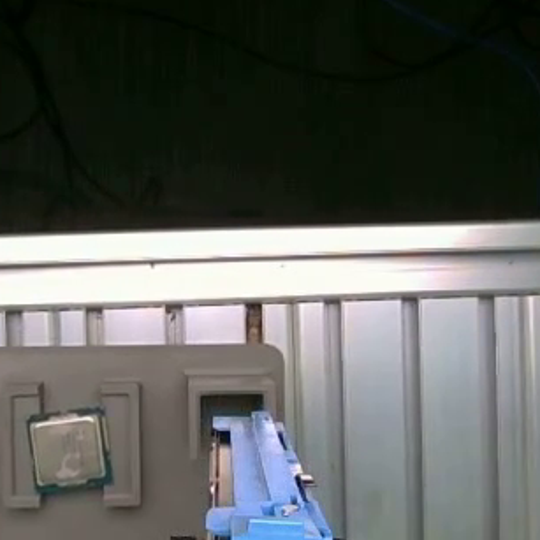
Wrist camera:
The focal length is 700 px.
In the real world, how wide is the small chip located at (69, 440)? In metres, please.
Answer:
0.035 m or so.
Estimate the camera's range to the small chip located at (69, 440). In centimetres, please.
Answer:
It's 32.8 cm away.
